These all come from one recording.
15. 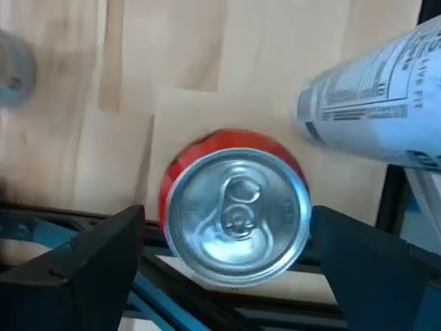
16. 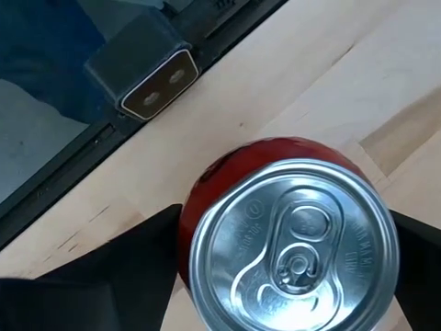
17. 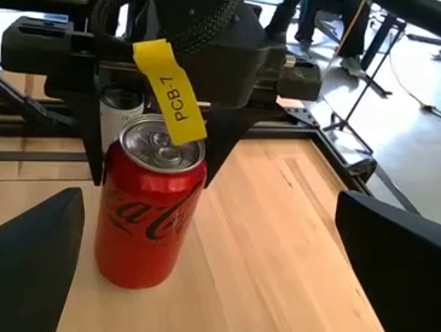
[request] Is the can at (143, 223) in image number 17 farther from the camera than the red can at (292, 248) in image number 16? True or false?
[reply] True
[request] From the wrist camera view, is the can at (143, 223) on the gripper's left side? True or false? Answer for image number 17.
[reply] True
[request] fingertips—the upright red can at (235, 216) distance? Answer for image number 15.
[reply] 1.1 cm
